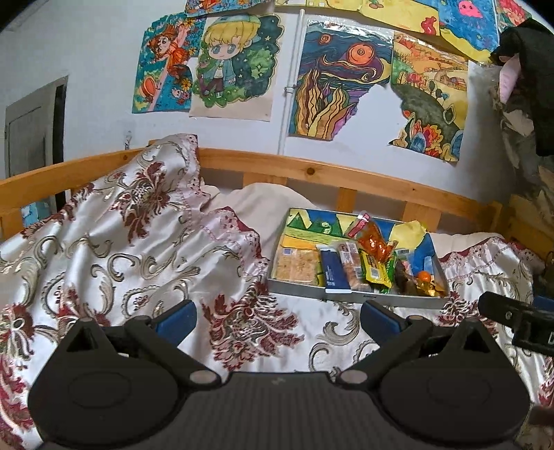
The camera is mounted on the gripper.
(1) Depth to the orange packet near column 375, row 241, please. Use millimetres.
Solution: 490 mm.
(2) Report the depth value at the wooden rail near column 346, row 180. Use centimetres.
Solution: 62.4 cm.
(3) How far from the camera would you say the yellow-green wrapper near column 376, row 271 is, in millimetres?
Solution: 433 mm.
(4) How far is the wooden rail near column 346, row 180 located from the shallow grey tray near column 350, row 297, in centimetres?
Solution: 32.6 cm.
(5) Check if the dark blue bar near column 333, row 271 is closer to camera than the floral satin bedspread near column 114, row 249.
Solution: No.
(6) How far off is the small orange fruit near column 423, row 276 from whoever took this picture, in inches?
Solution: 17.6 in.
